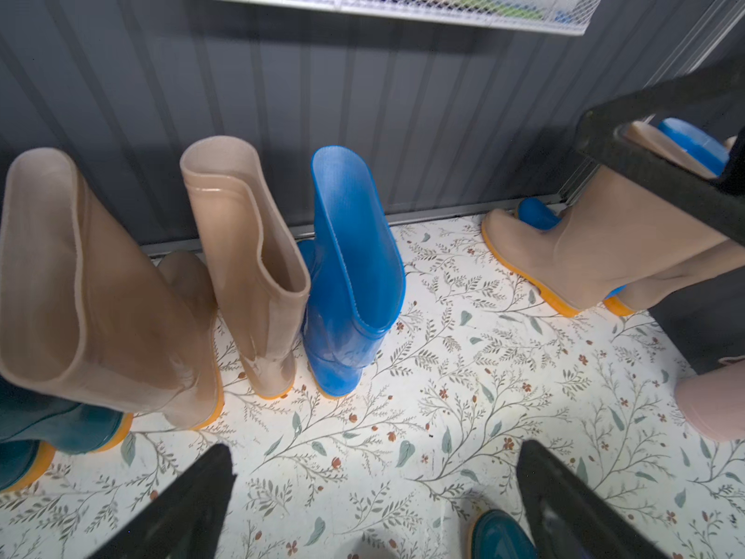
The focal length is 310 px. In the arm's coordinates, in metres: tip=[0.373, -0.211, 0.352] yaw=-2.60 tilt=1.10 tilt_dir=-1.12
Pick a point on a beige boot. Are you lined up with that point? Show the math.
Beige boot: at (101, 332)
Where the gripper would land, going straight down: (322, 501)
Error right in the picture: about -0.144 m
Error up in the picture: about 0.067 m
Picture right, in the arm's axes = (cos(yaw), sin(yaw)) = (cos(-2.60), sin(-2.60)) = (-0.857, -0.516)
Picture up, in the arm's axes = (-sin(yaw), cos(yaw)) = (0.516, -0.857)
Move = error right * picture right + error up * picture up = -0.144 * (-0.857, -0.516) + 0.067 * (0.516, -0.857) = (0.158, 0.017) m
Goal = tip + move = (0.373, -0.211) + (0.158, 0.017) = (0.531, -0.194) m
Distance to move = sqrt(0.158^2 + 0.017^2) = 0.159 m
Lined up (within 0.02 m)? 0.159 >= 0.02, so no
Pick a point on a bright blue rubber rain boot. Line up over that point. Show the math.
Bright blue rubber rain boot: at (349, 323)
Where the gripper would land, going straight down: (322, 501)
Error right in the picture: about 0.000 m
Error up in the picture: about 0.087 m
Picture right, in the arm's axes = (cos(yaw), sin(yaw)) = (cos(-2.60), sin(-2.60)) = (-0.857, -0.516)
Picture up, in the arm's axes = (-sin(yaw), cos(yaw)) = (0.516, -0.857)
Move = error right * picture right + error up * picture up = 0.000 * (-0.857, -0.516) + 0.087 * (0.516, -0.857) = (0.045, -0.075) m
Goal = tip + move = (0.373, -0.211) + (0.045, -0.075) = (0.418, -0.286) m
Distance to move = sqrt(0.045^2 + (-0.075)^2) = 0.087 m
Lined up before moving (within 0.02 m)? 0.087 >= 0.02, so no
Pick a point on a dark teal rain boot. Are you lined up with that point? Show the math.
Dark teal rain boot: at (23, 412)
Where the gripper would land, going straight down: (322, 501)
Error right in the picture: about -0.228 m
Error up in the picture: about 0.045 m
Picture right, in the arm's axes = (cos(yaw), sin(yaw)) = (cos(-2.60), sin(-2.60)) = (-0.857, -0.516)
Picture up, in the arm's axes = (-sin(yaw), cos(yaw)) = (0.516, -0.857)
Move = error right * picture right + error up * picture up = -0.228 * (-0.857, -0.516) + 0.045 * (0.516, -0.857) = (0.219, 0.079) m
Goal = tip + move = (0.373, -0.211) + (0.219, 0.079) = (0.592, -0.132) m
Distance to move = sqrt(0.219^2 + 0.079^2) = 0.233 m
Lined up (within 0.02 m)? 0.233 >= 0.02, so no
